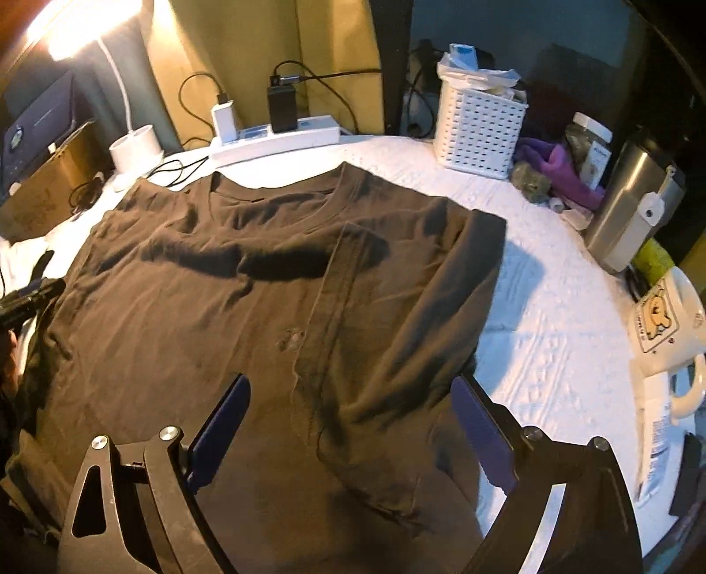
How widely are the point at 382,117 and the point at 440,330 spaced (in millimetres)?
335

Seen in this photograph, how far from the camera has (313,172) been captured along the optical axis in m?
0.292

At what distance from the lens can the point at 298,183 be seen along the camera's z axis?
0.268 metres

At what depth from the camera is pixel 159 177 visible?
12.25 inches

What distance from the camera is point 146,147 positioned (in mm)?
309

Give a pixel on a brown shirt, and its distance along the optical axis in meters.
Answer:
(247, 282), 0.198 meters

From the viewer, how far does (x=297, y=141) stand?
320 mm

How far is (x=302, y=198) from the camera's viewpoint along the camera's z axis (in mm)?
250

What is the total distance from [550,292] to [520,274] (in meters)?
0.035

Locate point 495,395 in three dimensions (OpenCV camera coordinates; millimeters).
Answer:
(94, 60, 151)

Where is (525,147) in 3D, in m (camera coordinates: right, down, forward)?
(0.257, -0.228, 0.291)

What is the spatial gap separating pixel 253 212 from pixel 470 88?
0.879 feet

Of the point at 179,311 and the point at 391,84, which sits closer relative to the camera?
the point at 179,311

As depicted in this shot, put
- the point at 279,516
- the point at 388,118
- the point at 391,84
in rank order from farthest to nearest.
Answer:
the point at 388,118 → the point at 391,84 → the point at 279,516

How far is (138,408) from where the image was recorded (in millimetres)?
140

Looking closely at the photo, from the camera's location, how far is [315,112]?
1.129 ft

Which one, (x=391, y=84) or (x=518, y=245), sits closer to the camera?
(x=518, y=245)

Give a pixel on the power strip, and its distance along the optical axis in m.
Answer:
(274, 139), 0.308 m

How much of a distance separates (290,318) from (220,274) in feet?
0.245
